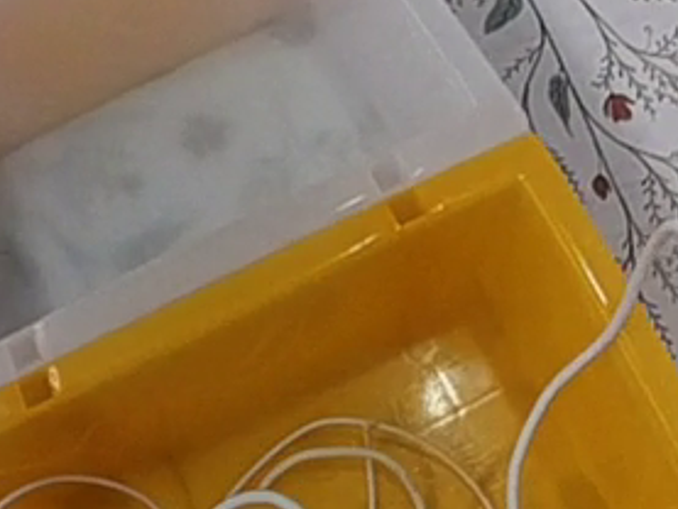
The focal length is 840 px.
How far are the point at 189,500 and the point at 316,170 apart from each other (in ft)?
0.362

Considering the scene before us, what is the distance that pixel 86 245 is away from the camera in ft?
0.865

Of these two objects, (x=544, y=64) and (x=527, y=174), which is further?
(x=544, y=64)

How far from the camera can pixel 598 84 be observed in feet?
0.902

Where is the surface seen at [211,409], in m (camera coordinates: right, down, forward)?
(-0.034, 0.041, 0.217)

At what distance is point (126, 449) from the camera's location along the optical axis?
0.212 m

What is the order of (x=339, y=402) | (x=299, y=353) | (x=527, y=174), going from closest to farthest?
1. (x=527, y=174)
2. (x=299, y=353)
3. (x=339, y=402)

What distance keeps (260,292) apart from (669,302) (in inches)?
5.52

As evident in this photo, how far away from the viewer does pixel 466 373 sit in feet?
0.789

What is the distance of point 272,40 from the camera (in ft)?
0.937

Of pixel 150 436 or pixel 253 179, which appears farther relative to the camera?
pixel 253 179

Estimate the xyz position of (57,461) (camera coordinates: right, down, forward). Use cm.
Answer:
(-7.1, 5.2, 19.8)

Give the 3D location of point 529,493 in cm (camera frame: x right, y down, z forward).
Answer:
(5.5, 6.8, 22.8)

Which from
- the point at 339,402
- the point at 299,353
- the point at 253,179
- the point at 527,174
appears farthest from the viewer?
the point at 253,179

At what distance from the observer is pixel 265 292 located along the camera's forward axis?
0.567 ft

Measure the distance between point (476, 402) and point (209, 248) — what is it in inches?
3.92

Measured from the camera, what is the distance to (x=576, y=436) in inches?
8.83

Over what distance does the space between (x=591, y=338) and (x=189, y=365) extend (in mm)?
88

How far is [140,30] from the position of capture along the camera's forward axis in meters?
0.259

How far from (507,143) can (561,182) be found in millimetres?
15

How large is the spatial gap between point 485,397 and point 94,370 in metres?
0.118

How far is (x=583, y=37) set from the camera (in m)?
0.282

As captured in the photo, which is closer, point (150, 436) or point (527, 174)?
point (527, 174)
